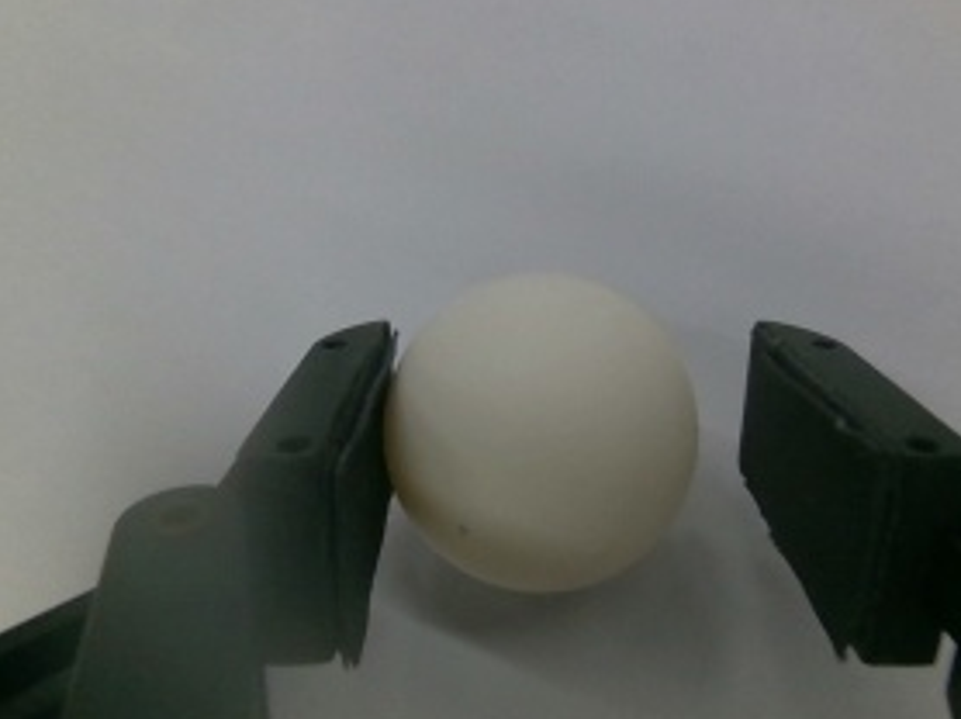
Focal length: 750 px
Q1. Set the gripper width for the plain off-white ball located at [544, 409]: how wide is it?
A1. approx. 3.2 centimetres

